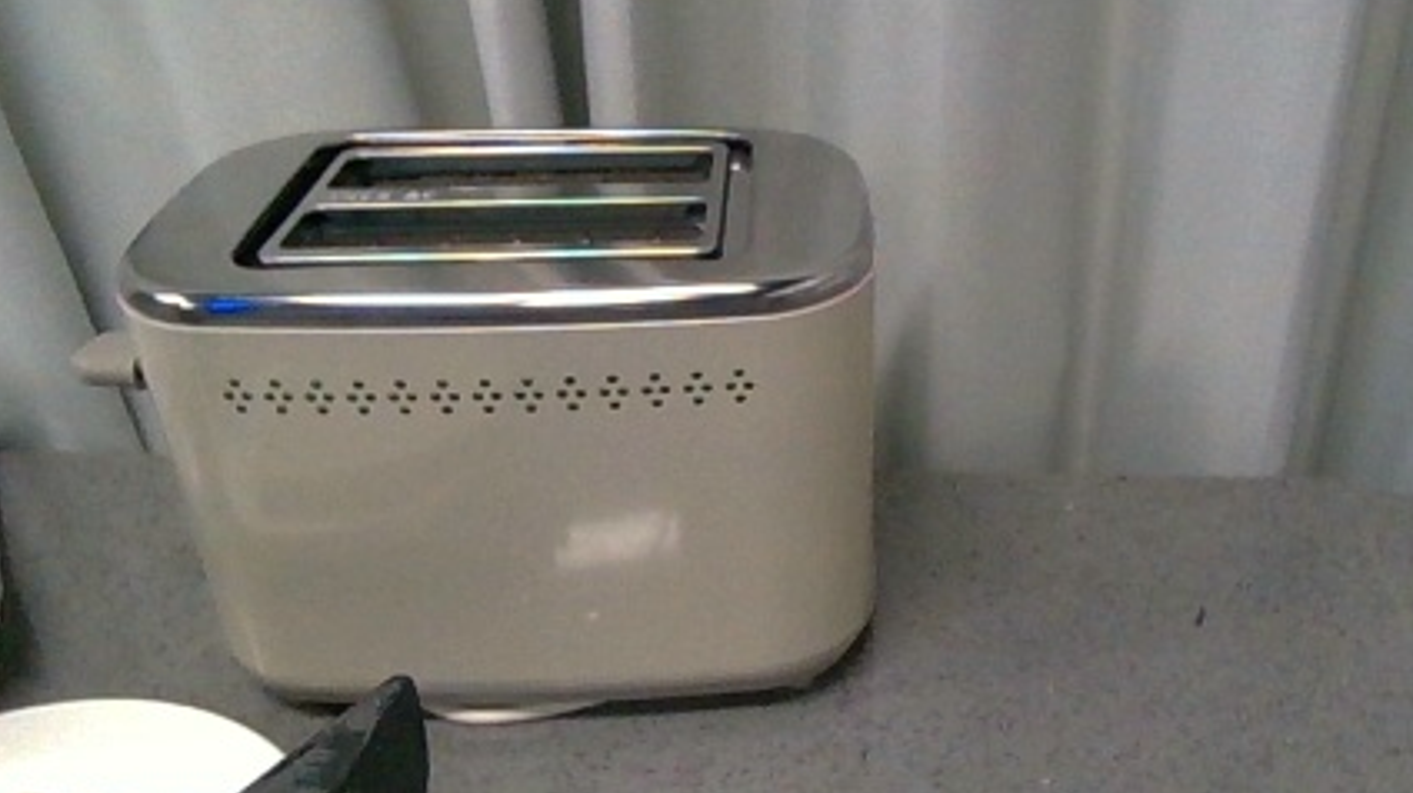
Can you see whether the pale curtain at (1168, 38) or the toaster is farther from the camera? Between the pale curtain and the toaster, the one lying at greater depth is the pale curtain.
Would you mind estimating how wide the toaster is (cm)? The toaster measures 23.3 cm across.
